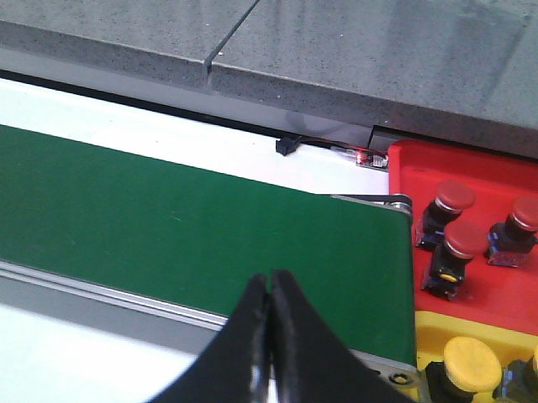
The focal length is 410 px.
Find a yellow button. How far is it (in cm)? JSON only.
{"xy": [473, 368], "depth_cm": 27.8}
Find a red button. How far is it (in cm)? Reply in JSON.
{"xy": [455, 193], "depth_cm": 40.7}
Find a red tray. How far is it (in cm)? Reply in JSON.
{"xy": [498, 295], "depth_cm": 41.4}
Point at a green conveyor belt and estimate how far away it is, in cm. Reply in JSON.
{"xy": [169, 231], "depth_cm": 35.3}
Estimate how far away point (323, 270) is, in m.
0.337
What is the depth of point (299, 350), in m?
0.075
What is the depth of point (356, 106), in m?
0.512
